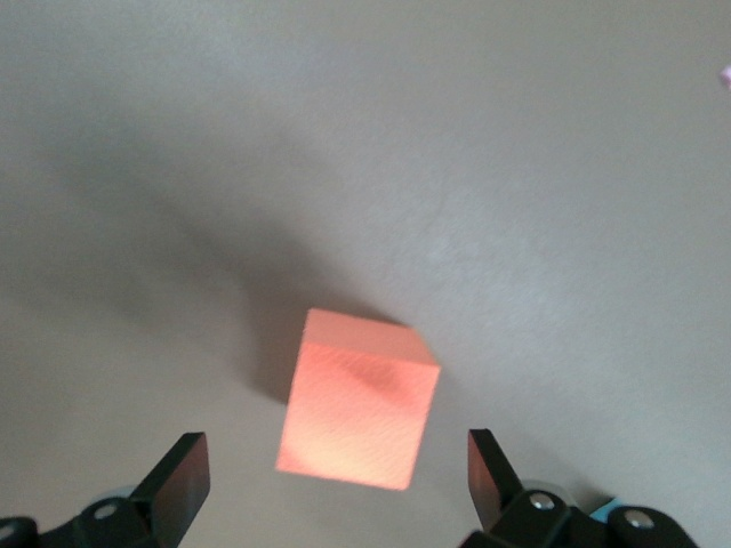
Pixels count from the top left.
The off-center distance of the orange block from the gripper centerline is 11 mm right.
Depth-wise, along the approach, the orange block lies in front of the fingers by 24 mm.
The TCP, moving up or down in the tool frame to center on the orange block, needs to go 16 mm up.
